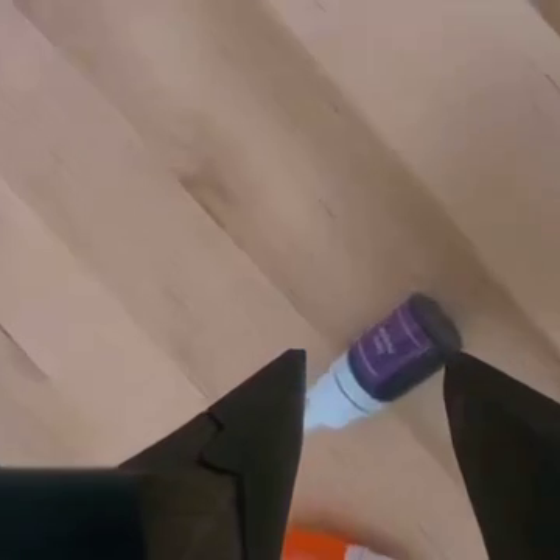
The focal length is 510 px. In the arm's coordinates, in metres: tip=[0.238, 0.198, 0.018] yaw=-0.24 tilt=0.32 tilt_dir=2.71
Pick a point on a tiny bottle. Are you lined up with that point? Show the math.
Tiny bottle: pixel (399, 352)
Spot straight below the gripper: (398, 346)
Offset right in the image ≈ 0.000 m
Offset up in the image ≈ -0.002 m
Image right, in the arm's axes = (cos(yaw), sin(yaw)) = (cos(-0.24), sin(-0.24)) = (0.971, -0.238)
Image up, in the arm's axes = (-sin(yaw), cos(yaw)) = (0.238, 0.971)
Move = offset right × image right + offset up × image up = 0.000 × (0.971, -0.238) + (-0.002) × (0.238, 0.971) = (0.000, -0.002) m
New position = tip + move = (0.238, 0.198) + (0.000, -0.002) = (0.238, 0.196) m
Length of the move = √(0.000² + (-0.002)²) = 0.002 m
Lined up (within 0.02 m)? 0.002 < 0.02, so yes
